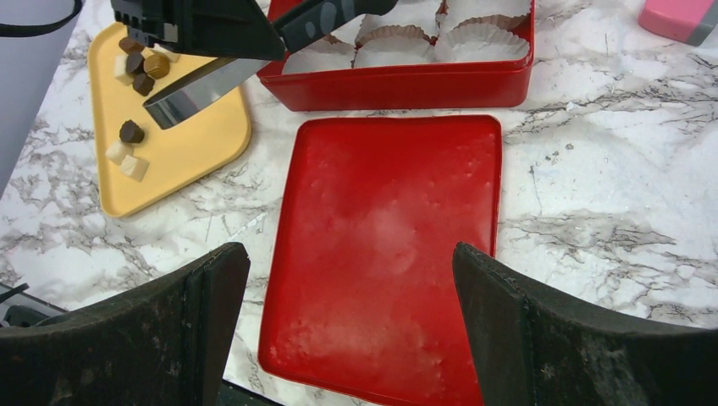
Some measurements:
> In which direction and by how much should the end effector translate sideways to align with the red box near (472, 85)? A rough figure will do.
Right: 97 millimeters
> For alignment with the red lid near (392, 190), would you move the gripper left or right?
Right
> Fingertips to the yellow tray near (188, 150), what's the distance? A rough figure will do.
363 millimeters
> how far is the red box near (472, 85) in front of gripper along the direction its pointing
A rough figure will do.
190 millimeters
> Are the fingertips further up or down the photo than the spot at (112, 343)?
Up
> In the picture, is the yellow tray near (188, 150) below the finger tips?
No
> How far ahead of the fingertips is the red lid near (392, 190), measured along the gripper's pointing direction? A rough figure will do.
150 millimeters
